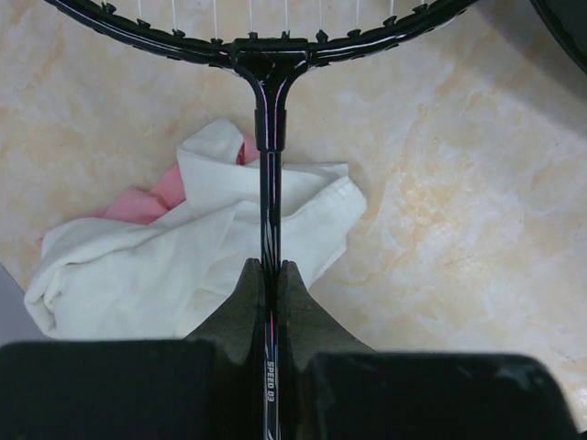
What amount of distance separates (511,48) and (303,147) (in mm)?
157

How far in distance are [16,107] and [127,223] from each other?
0.572 feet

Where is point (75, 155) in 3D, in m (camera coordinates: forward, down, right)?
(0.354, -0.060, -0.201)

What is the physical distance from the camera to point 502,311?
0.307 metres

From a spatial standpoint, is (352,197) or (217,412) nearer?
(217,412)

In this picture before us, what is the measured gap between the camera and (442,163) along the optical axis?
296mm

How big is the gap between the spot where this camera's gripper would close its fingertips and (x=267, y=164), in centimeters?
4.6

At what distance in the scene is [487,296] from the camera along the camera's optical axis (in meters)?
0.307

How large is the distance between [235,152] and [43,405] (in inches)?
10.84

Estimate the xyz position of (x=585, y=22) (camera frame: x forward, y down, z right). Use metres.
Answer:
(0.262, -0.127, 0.187)

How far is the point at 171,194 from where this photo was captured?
1.080 feet

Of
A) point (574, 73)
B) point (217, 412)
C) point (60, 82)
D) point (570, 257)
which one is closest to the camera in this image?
point (217, 412)

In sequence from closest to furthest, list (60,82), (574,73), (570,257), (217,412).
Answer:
(217,412), (574,73), (570,257), (60,82)

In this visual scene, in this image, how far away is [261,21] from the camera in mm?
301

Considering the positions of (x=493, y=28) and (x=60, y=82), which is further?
(x=60, y=82)

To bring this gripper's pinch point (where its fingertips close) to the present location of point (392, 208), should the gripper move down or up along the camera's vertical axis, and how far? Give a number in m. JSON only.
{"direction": "up", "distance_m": 0.028}

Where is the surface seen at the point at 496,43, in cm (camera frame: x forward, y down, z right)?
(27.4, -12.0, 13.8)

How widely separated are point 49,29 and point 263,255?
1.130 ft

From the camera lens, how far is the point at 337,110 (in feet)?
0.993

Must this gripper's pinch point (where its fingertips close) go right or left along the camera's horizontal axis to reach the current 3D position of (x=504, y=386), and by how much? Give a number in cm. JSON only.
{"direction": "right", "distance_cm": 2.4}

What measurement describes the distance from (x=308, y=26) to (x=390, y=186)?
0.443 ft

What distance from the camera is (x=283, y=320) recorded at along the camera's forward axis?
0.090 m

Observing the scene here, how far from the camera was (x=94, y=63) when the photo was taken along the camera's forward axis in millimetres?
334

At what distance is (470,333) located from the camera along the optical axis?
0.315 m

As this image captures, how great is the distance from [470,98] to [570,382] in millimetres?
227

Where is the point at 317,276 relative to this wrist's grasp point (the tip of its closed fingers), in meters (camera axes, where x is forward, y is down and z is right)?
(0.159, 0.024, 0.026)

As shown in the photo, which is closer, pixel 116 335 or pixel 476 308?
pixel 116 335
